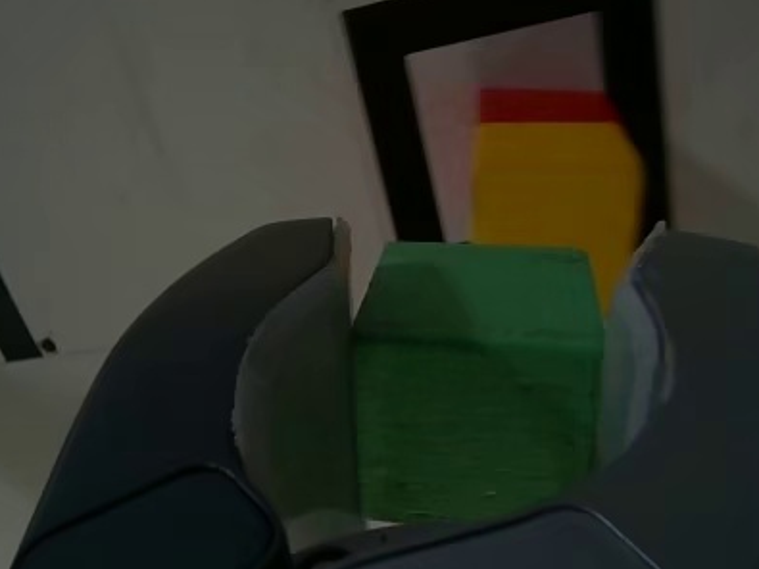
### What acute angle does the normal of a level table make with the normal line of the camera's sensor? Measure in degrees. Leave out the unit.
28

